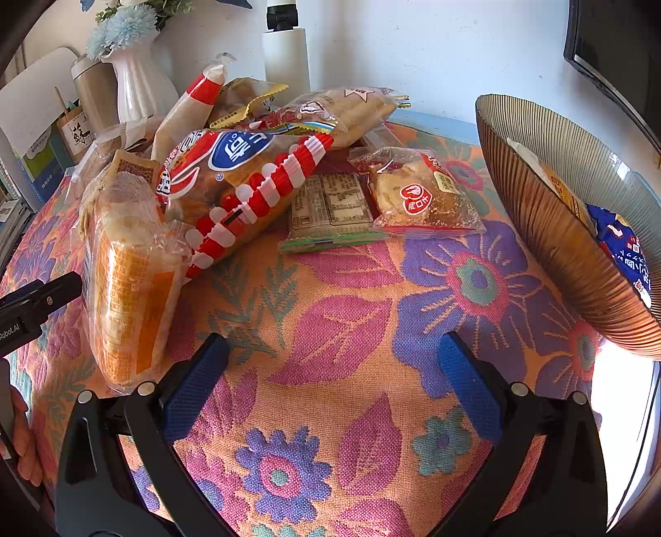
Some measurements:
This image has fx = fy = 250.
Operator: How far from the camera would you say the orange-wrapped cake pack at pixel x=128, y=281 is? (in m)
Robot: 0.062 metres
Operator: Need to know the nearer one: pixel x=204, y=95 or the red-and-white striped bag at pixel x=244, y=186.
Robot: The red-and-white striped bag at pixel x=244, y=186
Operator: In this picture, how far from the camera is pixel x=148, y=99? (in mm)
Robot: 207 millimetres
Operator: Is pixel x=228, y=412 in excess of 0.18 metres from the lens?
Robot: No
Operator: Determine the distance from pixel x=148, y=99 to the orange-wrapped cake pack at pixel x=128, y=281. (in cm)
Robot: 30.6 centimetres
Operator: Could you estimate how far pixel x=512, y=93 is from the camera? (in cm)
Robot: 22.4 centimetres
